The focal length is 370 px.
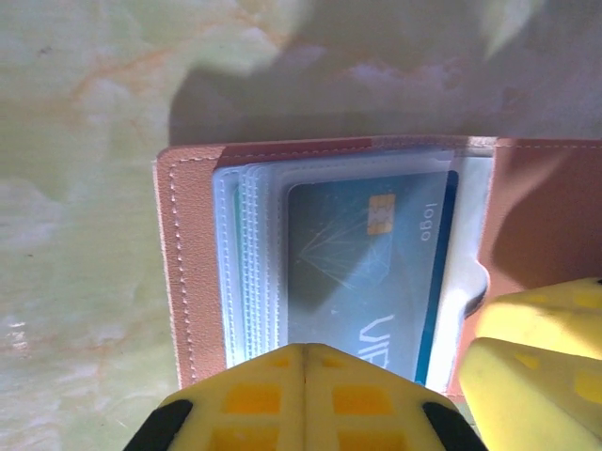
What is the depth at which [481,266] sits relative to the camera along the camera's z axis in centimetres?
12.8

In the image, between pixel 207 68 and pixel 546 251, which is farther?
pixel 546 251

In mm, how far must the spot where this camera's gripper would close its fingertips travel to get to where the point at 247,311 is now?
17

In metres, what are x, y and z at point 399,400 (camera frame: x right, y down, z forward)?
(0.017, 0.031, 0.064)

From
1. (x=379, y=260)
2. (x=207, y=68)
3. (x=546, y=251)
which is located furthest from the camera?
(x=546, y=251)

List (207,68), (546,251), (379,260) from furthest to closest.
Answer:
(546,251) > (379,260) > (207,68)

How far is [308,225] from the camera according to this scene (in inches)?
3.61

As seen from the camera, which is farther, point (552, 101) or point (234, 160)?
point (552, 101)

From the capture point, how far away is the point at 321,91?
9.8 cm

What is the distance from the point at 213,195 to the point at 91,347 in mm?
50

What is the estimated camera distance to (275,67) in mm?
91

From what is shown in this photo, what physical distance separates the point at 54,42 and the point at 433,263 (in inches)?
4.30

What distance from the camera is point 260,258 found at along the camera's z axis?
0.091m

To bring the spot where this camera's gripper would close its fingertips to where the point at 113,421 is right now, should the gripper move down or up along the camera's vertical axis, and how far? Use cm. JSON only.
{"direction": "down", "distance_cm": 2.4}

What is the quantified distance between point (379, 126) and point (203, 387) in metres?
0.083

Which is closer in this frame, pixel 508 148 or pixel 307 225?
pixel 307 225

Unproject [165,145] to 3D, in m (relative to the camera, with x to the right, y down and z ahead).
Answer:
(-0.031, -0.019, 0.085)

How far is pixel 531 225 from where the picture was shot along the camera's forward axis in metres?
0.129

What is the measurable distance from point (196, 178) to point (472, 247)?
0.092 metres

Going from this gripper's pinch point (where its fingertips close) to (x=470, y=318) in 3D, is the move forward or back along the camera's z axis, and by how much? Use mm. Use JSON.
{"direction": "forward", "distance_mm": 40}

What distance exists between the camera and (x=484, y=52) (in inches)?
4.65

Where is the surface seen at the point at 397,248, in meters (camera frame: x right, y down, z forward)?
(0.027, 0.007, 0.105)

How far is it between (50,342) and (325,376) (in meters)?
0.066

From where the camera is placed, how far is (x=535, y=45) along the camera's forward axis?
12.7 cm

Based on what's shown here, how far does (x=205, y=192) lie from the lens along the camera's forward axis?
8.7cm

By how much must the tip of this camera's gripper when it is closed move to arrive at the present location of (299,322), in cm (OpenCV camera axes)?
(-0.1, -0.3, 0.5)

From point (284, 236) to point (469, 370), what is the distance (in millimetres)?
60
